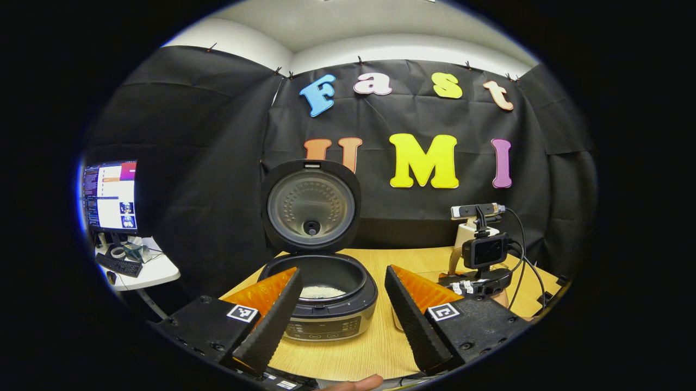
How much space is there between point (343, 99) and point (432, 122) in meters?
0.517

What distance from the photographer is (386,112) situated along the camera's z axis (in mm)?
770

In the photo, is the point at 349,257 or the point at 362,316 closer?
the point at 362,316

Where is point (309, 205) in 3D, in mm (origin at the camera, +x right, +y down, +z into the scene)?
(-78, 19, 357)

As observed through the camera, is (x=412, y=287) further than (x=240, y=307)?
Yes

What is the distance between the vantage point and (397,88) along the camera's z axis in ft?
2.442

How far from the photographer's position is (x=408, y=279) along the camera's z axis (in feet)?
0.370

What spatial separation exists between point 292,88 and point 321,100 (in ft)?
0.973

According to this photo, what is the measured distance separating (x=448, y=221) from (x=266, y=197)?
77.6cm

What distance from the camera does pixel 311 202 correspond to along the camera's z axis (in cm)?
35.7

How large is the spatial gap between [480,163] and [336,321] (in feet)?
2.890

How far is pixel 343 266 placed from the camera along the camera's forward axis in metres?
0.338

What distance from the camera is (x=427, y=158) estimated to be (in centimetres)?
72.1

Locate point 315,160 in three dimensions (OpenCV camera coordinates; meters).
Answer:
(-0.060, -0.079, 0.315)

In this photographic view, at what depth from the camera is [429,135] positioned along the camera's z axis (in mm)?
708

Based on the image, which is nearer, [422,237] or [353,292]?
[353,292]

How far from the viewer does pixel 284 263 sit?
1.016 ft
